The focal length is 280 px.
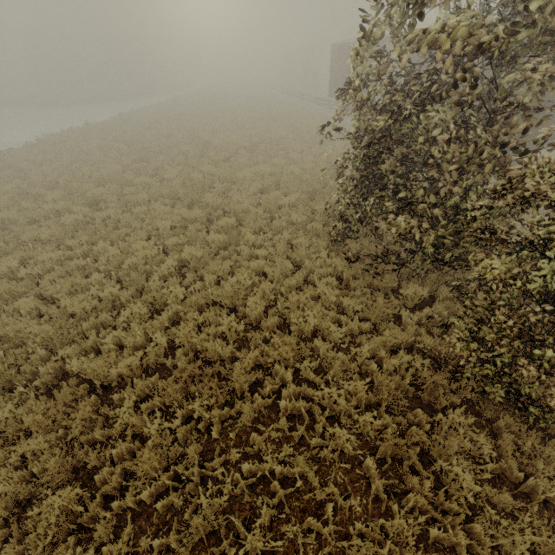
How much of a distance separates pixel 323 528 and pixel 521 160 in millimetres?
5735

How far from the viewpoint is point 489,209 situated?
4004mm

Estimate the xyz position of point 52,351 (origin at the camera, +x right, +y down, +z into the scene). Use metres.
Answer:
(-4.96, 1.63, 6.12)

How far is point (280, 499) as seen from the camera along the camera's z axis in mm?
3898

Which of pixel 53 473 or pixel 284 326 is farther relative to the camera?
pixel 284 326

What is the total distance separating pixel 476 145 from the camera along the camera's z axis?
4.12 metres

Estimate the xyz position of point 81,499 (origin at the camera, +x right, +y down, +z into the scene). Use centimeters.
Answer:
(-283, 320, 400)

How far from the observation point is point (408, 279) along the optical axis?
296 inches

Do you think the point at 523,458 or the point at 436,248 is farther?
the point at 436,248

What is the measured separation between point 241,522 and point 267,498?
50 centimetres

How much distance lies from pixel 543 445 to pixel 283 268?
5791 mm

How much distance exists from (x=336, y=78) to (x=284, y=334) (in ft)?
82.7

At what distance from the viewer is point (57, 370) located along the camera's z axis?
18.3 feet

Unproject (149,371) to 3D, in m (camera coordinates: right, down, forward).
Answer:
(-2.56, 1.88, 5.55)

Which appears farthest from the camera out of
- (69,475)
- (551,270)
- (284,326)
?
(284,326)

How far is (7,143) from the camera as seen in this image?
81.1ft

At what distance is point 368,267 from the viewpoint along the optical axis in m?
7.29

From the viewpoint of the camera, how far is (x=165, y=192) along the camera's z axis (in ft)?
41.6

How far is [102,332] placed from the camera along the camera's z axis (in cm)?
616

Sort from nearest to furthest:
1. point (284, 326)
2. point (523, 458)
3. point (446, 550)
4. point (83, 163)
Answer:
1. point (446, 550)
2. point (523, 458)
3. point (284, 326)
4. point (83, 163)

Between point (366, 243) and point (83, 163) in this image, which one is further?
point (83, 163)

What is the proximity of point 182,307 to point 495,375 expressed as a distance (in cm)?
597
